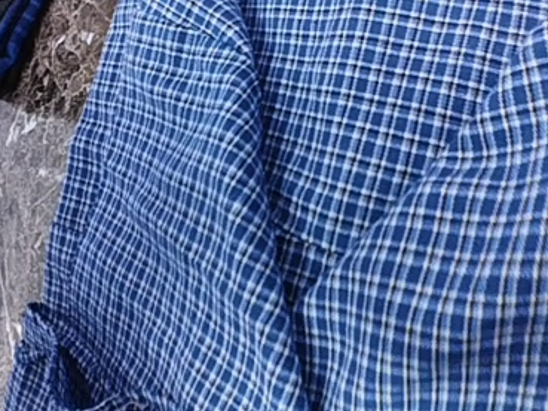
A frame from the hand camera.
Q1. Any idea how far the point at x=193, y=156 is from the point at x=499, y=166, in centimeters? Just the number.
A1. 9.7

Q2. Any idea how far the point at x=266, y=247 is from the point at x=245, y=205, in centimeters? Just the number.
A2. 1.4

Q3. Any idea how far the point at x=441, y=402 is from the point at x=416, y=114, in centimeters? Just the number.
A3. 7.7

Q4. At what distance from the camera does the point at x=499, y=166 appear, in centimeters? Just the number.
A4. 11.2

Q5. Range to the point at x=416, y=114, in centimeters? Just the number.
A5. 13.5

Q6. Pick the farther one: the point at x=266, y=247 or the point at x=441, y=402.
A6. point at x=266, y=247

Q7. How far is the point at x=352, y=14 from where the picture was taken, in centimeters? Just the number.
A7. 14.6

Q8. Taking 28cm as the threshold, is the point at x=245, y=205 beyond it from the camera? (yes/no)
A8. no

